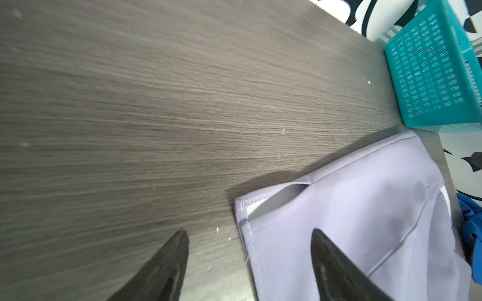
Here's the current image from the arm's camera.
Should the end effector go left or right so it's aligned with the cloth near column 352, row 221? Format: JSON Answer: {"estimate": "right"}
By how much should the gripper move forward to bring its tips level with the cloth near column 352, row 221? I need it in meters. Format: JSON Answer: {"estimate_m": 0.069}
